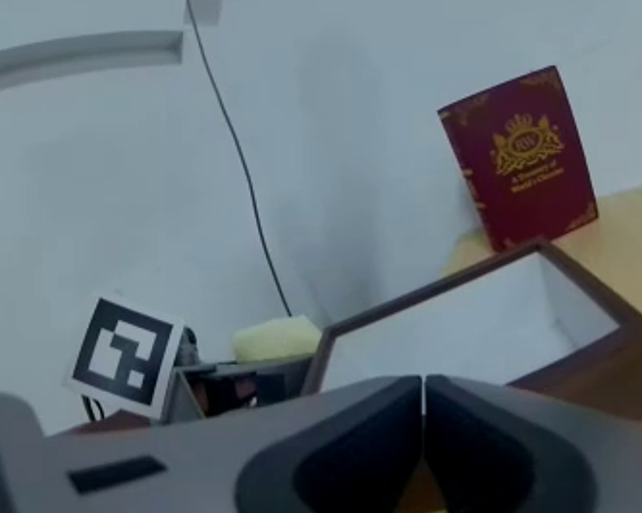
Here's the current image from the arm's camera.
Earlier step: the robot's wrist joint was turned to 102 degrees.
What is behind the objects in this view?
A plain, pale wall
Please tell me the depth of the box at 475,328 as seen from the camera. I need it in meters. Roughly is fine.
0.21 m
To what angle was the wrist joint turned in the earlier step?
The wrist joint was turned to 102 degrees.
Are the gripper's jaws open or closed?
Almost fully closed
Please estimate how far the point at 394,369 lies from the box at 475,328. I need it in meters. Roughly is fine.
0.08 m
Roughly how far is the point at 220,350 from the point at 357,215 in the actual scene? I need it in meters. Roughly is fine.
0.42 m
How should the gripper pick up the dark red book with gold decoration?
Grip it firmly across its spine and covers so that it stays shut, and lift it slowly.
